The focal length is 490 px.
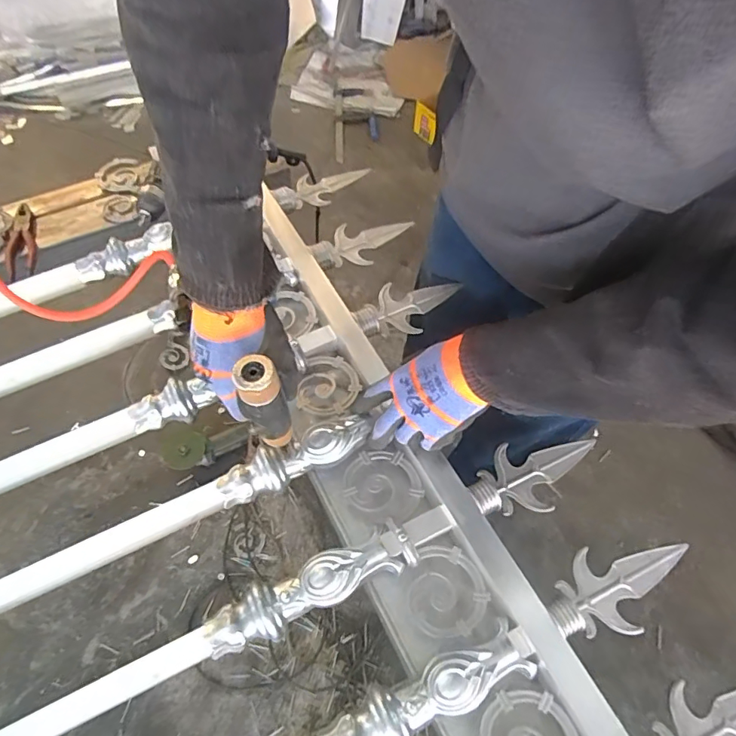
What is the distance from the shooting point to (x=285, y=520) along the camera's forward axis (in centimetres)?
116.6

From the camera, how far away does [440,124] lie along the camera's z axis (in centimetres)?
56.2

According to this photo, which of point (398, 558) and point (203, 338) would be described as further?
point (398, 558)

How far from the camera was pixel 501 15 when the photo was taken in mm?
282

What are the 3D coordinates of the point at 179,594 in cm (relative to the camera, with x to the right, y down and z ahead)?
(-43.6, 52.6, 105.7)

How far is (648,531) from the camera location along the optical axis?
118.0 cm

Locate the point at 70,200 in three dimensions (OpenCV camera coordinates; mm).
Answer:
(-538, -297, 886)

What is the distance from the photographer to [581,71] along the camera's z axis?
288mm

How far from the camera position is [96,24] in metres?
2.233

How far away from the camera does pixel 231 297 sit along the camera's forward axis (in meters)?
0.400

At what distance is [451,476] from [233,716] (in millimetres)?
803

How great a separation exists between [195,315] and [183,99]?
160 millimetres

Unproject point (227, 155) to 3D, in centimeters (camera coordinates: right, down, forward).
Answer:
(-10.4, -15.2, 37.0)

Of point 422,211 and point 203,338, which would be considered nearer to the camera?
point 203,338

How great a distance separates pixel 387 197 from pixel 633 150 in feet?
5.244

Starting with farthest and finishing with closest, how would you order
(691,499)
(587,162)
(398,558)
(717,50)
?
(691,499) > (398,558) > (587,162) > (717,50)

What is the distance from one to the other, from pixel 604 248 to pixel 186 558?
3.464 feet

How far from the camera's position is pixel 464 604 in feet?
1.541

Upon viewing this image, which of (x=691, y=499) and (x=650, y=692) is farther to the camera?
(x=691, y=499)

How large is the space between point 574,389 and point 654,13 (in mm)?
241

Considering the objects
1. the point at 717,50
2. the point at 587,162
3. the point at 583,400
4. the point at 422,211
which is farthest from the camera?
the point at 422,211

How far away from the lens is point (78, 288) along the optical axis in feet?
2.266

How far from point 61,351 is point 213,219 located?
367 millimetres
